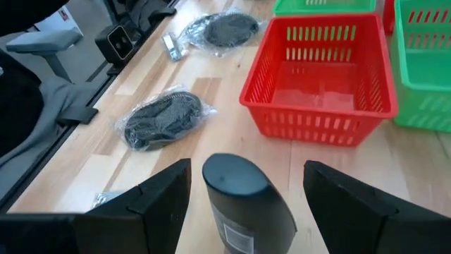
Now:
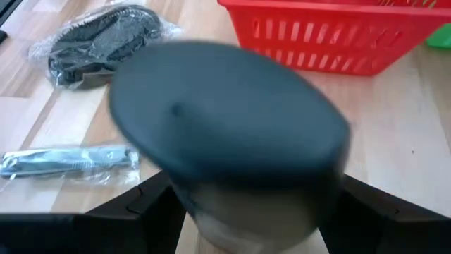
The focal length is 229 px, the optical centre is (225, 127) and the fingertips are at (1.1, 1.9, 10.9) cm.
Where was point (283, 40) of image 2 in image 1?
[284, 123]
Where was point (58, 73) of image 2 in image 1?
[134, 140]
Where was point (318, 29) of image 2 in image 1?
[305, 118]
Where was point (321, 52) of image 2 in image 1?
[311, 131]
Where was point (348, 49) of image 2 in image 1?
[328, 129]
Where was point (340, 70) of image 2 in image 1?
[328, 142]
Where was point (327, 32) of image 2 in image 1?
[311, 120]
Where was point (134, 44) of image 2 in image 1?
[183, 120]
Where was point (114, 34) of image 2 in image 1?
[170, 113]
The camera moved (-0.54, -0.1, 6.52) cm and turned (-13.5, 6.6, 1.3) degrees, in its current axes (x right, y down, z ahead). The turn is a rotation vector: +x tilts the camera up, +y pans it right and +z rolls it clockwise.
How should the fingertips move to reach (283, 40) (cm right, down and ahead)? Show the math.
Match in image 1: (284, 123)
Lens distortion: small
Without the rotation = (284, 123) rotated by (13.5, -6.6, -1.3) degrees = (257, 67)
Parallax in y = 67 - 40 = 27 px
Pixels from centre = 67 - 127 = -60 px
Depth = (focal length * move down - pixels from centre * move ahead) / parallax = (229 * (-0.1) - (-60) * 6.52) / 27 = (-22.9 - (-391.2)) / 27 = 368.3 / 27 = 13.6 cm
Right of the camera = (x - centre x) * depth / focal length = (283 - 225) * 13.6 / 229 = 3.4 cm
Down from the camera = (y - centre y) * depth / focal length = (40 - 127) * 13.6 / 229 = -5.2 cm
Offset = (right, down, depth) - fingertips = (3.4, -5.2, 13.6) - (1.1, 1.9, 10.9) = (2.3, -7.1, 2.7) cm
Between the fingers? no
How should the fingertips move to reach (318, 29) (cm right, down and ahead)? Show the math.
Match in image 1: (305, 118)
Lens distortion: small
Without the rotation = (305, 118) rotated by (13.5, -6.6, -1.3) degrees = (278, 62)
Parallax in x = 278 - 318 = -40 px
Pixels from centre = 278 - 225 = 53 px
Depth = (focal length * move right - pixels from centre * move ahead) / parallax = (229 * (-0.54) - 53 * 6.52) / (-40) = (-123.66 - 345.56) / (-40) = -469.22 / (-40) = 11.7 cm
Right of the camera = (x - centre x) * depth / focal length = (318 - 225) * 11.7 / 229 = 4.8 cm
Down from the camera = (y - centre y) * depth / focal length = (29 - 127) * 11.7 / 229 = -5.0 cm
Offset = (right, down, depth) - fingertips = (4.8, -5.0, 11.7) - (1.1, 1.9, 10.9) = (3.7, -6.9, 0.8) cm
Between the fingers? no
